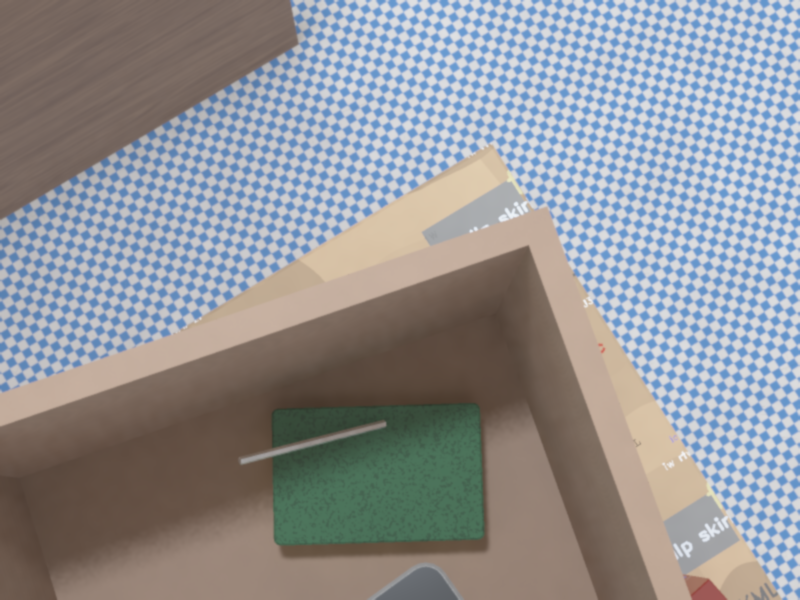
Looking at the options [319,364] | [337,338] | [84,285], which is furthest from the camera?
[84,285]

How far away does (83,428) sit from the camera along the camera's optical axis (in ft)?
2.472

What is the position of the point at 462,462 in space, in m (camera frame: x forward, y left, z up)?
(0.843, -0.033, -0.086)

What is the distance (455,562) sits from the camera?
86.2cm

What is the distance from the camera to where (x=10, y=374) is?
154.4cm

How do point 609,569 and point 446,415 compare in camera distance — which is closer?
point 609,569

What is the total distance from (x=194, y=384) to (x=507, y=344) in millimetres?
206

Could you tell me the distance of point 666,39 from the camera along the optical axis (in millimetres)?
1595

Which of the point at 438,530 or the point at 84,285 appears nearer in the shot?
the point at 438,530

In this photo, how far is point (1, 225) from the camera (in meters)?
1.565

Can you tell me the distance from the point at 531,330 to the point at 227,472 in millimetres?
210

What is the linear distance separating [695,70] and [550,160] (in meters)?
0.172

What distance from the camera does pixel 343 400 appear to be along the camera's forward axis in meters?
0.874

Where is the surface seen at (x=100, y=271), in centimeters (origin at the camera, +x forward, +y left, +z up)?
(155.9, 29.2, 2.8)

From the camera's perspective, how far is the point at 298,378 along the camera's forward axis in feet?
2.821

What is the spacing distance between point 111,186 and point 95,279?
93 millimetres

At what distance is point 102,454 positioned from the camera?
2.851ft
